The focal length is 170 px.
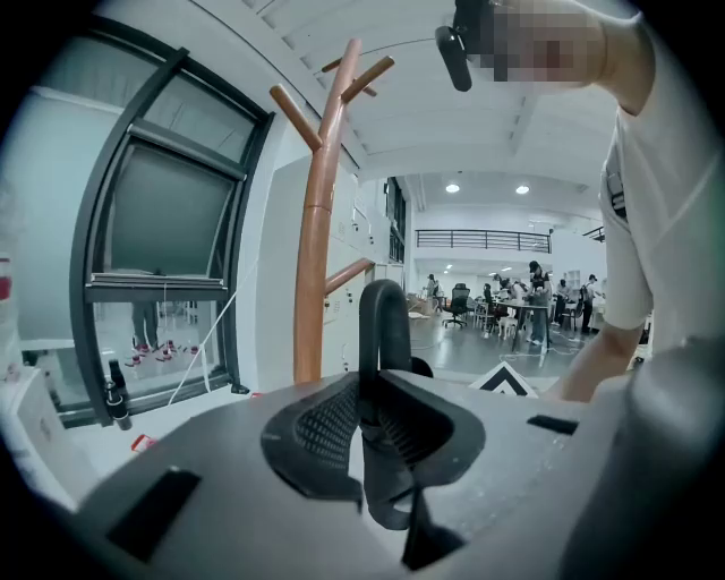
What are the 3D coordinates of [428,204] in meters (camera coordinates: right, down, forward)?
(2.707, -3.490, 6.398)

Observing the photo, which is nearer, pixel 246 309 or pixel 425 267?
pixel 246 309

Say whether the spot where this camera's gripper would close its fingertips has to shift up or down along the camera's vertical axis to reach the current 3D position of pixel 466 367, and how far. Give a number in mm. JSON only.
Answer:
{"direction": "down", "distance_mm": 904}

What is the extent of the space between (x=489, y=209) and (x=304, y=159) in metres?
7.472

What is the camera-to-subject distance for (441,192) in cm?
606.9

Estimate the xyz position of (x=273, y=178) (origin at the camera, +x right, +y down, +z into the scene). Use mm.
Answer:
(-565, -699, 899)

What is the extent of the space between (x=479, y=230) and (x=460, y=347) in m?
5.302

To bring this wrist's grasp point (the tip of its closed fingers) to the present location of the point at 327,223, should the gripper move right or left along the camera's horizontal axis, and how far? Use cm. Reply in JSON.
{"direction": "left", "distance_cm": 4.6}

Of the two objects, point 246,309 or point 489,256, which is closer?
point 246,309

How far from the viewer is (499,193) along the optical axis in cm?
512.4

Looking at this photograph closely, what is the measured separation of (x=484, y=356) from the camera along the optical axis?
2.070 meters

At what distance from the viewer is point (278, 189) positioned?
868mm

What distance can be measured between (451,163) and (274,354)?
2.535m

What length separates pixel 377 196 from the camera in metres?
2.835

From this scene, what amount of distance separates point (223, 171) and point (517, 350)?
4.026m

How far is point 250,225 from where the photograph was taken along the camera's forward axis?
964mm

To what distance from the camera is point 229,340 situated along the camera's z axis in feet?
3.316

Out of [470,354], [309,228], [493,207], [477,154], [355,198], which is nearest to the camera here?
[309,228]

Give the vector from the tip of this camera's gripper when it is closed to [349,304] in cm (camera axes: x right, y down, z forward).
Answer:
(-9.6, 4.6, 98.6)

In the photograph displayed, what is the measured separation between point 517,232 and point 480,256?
1822 millimetres

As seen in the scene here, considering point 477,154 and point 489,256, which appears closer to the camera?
point 477,154

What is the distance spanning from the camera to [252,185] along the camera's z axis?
0.999 metres

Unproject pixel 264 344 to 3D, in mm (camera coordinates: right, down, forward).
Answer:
(-561, 320, 870)

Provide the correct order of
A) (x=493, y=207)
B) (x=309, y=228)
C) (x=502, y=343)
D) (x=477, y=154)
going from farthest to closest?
(x=493, y=207) > (x=502, y=343) > (x=477, y=154) > (x=309, y=228)

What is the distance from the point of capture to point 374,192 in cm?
267.0

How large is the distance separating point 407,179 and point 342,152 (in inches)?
174.94

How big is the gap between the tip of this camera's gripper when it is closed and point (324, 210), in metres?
0.158
